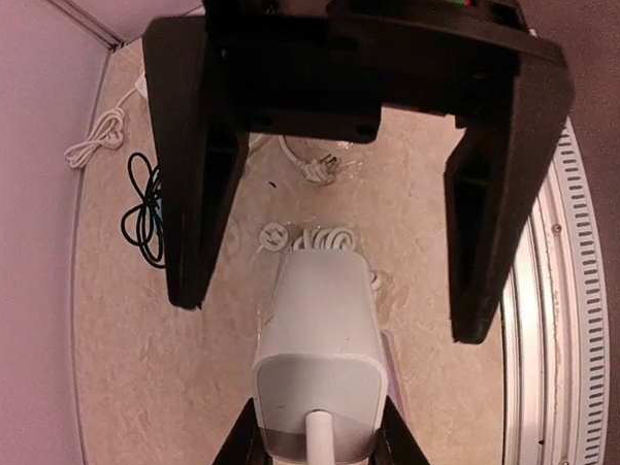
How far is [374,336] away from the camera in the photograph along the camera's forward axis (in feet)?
0.231

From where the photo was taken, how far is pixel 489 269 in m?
0.078

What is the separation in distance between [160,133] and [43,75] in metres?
0.781

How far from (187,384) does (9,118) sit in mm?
590

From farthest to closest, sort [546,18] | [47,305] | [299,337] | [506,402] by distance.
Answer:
[47,305]
[546,18]
[506,402]
[299,337]

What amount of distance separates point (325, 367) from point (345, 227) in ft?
1.226

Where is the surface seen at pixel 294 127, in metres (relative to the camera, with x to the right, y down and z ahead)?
(-0.006, -0.038, 0.128)

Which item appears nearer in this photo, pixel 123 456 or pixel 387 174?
pixel 387 174

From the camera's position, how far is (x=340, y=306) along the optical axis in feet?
0.250

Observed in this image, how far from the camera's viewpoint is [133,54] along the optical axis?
67.9cm

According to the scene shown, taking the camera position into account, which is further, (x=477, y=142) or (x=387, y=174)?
(x=387, y=174)

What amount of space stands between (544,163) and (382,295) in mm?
342

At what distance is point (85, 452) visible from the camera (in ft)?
1.735

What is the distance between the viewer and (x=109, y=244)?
0.577 meters

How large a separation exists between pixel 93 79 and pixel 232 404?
30.37 inches

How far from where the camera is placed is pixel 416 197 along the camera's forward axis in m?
0.410

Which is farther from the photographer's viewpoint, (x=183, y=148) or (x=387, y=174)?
(x=387, y=174)

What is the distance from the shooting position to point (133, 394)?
0.503 m

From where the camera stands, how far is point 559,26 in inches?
14.67

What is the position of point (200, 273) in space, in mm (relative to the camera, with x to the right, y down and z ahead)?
(-30, 11, 95)

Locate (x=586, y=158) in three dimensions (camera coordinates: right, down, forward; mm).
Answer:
(328, -88, 341)

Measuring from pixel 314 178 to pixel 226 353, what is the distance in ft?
0.831

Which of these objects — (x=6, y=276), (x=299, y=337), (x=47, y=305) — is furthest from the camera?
(x=47, y=305)
